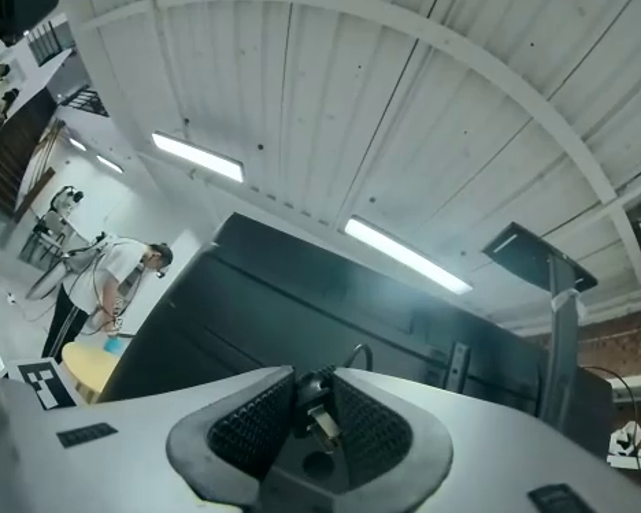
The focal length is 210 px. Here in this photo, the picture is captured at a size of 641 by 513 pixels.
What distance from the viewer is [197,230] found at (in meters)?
3.805

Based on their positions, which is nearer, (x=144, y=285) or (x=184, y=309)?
(x=184, y=309)

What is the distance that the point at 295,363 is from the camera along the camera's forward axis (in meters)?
0.272

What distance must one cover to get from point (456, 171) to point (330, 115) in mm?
959

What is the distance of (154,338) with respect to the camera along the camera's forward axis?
0.274 m

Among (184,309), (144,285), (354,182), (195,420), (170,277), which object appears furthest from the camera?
(170,277)

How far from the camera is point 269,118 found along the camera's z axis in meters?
1.523

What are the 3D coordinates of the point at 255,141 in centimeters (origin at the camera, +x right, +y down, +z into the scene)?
(-61.6, -110.7, 180.1)

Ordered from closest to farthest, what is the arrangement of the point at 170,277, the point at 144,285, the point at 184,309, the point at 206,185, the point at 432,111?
1. the point at 184,309
2. the point at 432,111
3. the point at 206,185
4. the point at 144,285
5. the point at 170,277

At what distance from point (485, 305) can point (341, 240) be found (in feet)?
6.756

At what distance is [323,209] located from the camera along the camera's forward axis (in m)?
2.256

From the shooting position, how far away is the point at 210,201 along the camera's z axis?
3.274 m

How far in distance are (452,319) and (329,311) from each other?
0.234 metres

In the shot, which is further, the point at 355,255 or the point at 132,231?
the point at 132,231

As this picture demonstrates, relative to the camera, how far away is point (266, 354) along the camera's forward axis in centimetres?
27.6

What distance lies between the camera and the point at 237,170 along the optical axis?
5.266ft

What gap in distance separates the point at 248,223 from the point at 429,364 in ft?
1.425

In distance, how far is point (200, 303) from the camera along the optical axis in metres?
0.312

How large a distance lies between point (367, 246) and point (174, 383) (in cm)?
230.7

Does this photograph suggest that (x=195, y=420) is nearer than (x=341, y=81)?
Yes

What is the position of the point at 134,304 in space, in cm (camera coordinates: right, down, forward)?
(-334.3, 83.3, 291.4)

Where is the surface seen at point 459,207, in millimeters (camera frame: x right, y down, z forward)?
(1092, -396, 1445)

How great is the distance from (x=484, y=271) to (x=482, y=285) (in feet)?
0.903
